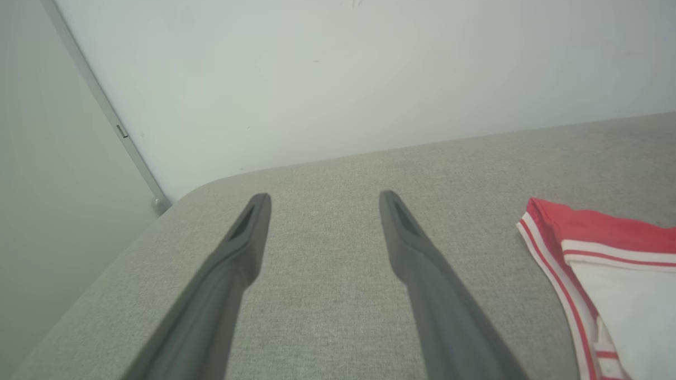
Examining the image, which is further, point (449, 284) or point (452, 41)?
point (452, 41)

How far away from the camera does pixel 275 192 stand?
0.429 m

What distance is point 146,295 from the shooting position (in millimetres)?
295

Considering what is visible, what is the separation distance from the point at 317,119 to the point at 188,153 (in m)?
0.386

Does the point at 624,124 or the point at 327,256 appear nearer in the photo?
the point at 327,256

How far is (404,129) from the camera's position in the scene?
2.119 feet

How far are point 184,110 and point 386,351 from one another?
729 millimetres

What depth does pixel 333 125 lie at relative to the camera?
2.171 feet

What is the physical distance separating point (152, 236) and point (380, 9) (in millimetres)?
582

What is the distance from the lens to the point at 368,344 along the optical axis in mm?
202

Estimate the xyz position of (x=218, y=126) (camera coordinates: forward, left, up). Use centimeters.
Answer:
(70.2, 31.1, 16.5)

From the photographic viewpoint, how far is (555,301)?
0.640 feet

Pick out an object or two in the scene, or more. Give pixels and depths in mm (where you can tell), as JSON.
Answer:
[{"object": "garment", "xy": [625, 289]}, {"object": "grey post", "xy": [103, 107], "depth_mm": 675}]

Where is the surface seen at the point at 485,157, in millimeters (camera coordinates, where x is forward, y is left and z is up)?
(382, -210, 46)

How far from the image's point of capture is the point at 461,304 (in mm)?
62

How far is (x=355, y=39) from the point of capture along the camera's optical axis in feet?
1.838

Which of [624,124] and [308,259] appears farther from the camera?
[624,124]

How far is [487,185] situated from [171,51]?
0.712 metres
